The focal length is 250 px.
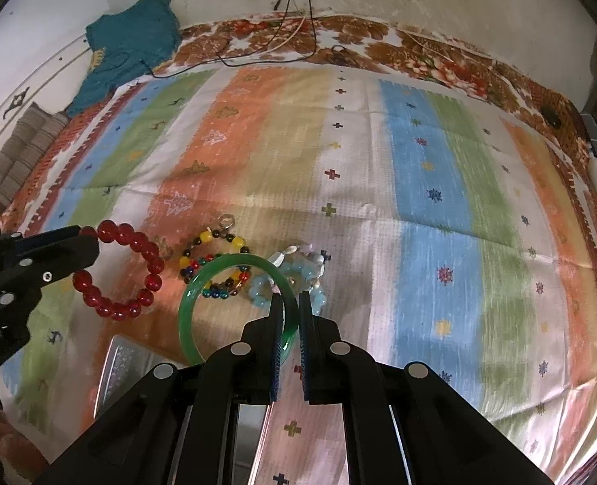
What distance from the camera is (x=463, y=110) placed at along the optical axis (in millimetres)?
412

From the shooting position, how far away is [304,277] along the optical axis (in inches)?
9.71

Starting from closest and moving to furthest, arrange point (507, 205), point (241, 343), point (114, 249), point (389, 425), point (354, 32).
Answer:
point (389, 425) < point (241, 343) < point (114, 249) < point (507, 205) < point (354, 32)

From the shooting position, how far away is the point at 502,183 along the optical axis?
31.2 cm

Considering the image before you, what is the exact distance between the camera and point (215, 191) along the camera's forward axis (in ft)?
0.98

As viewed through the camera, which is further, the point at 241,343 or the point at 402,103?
the point at 402,103

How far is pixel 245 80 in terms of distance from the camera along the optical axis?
0.44 m

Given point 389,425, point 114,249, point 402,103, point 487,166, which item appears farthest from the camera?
point 402,103

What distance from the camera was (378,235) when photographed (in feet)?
0.86

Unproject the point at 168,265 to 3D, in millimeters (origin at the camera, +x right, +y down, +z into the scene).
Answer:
(-146, 26, 255)

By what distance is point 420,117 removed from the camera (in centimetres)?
38.1

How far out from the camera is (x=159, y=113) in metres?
0.40

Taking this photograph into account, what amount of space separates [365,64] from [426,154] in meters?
0.34

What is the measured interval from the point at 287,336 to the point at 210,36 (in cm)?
90.4

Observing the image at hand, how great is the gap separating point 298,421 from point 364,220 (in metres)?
0.22

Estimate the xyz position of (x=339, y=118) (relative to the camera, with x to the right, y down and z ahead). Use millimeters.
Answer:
(67, -202, 368)

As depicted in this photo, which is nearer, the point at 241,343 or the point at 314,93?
the point at 241,343

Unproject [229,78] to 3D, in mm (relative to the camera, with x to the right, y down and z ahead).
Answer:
(-149, -356, 444)

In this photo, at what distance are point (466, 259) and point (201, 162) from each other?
375mm

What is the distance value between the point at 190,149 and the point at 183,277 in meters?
0.21

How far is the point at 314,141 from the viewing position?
0.34 metres

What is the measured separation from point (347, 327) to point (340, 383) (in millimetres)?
162

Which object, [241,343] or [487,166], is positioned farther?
[487,166]
